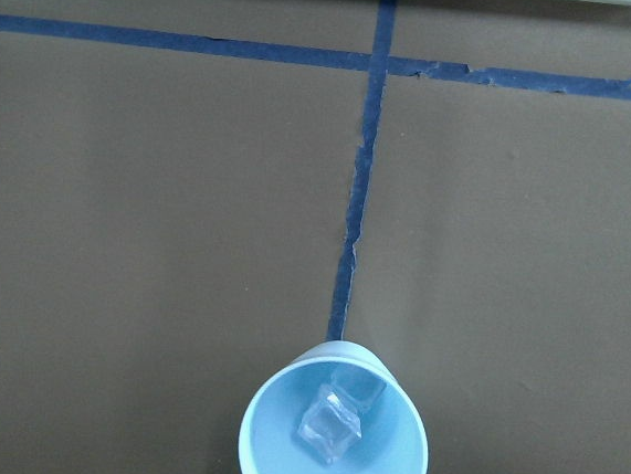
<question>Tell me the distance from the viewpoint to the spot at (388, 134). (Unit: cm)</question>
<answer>29 cm.</answer>
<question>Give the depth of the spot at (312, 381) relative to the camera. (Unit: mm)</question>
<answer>283 mm.</answer>
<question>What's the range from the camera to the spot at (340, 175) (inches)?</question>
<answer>11 in.</answer>
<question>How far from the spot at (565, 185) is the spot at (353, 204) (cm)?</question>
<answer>11 cm.</answer>
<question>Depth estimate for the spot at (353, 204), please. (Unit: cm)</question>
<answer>29 cm.</answer>
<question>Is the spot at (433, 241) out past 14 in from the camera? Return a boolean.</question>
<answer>False</answer>
